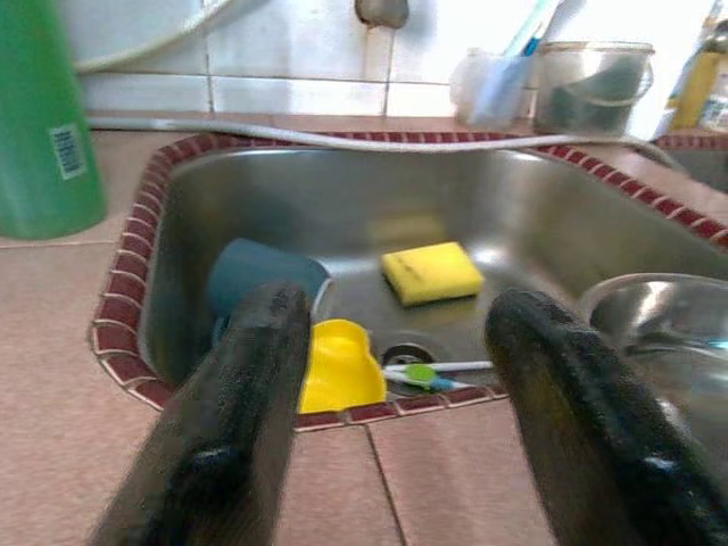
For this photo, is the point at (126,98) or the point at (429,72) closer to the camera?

The point at (126,98).

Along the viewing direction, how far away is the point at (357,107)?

0.521 meters.

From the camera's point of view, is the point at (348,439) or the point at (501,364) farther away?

The point at (348,439).

